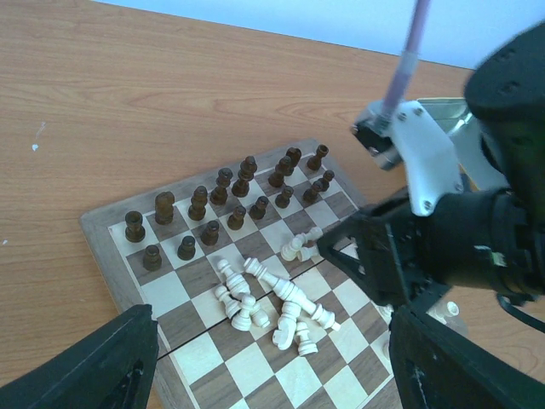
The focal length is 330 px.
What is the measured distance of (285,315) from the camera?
11.20 inches

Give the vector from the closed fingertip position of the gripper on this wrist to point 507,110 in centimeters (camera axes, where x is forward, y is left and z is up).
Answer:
(1.5, -7.8, 6.7)

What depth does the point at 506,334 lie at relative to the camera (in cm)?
39.1

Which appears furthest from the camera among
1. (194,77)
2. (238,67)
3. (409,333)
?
(238,67)

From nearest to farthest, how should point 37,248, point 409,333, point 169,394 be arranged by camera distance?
point 409,333 → point 169,394 → point 37,248

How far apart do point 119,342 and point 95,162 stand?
32.6cm

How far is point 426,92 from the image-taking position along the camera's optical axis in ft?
2.09

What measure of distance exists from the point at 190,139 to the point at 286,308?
0.769 ft

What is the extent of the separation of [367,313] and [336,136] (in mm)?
264

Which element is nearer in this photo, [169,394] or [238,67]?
[169,394]

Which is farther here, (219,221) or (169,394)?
(219,221)

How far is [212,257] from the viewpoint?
1.008ft

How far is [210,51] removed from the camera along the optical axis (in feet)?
1.67

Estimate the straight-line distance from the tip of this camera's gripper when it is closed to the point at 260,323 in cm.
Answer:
19.3

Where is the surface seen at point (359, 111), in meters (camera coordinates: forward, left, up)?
(0.540, -0.146, 0.153)

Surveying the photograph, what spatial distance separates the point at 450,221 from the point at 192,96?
1.195ft

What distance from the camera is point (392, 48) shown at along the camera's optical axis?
701 millimetres

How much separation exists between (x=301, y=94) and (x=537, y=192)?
1.417ft

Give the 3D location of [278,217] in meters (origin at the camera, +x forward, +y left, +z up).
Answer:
(0.352, -0.010, -0.013)

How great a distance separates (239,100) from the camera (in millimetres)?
469

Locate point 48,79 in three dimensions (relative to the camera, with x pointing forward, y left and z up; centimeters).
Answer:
(39.0, 26.3, 14.9)

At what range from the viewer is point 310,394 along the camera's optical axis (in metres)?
0.27

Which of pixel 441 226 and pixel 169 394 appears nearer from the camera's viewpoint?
pixel 441 226

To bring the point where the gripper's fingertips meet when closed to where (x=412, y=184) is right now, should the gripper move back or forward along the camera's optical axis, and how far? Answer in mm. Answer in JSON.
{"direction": "forward", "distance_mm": 99}

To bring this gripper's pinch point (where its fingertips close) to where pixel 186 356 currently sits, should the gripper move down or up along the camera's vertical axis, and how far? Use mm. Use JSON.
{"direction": "down", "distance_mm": 83}

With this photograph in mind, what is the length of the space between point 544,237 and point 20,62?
1.704ft

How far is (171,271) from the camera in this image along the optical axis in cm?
28.9
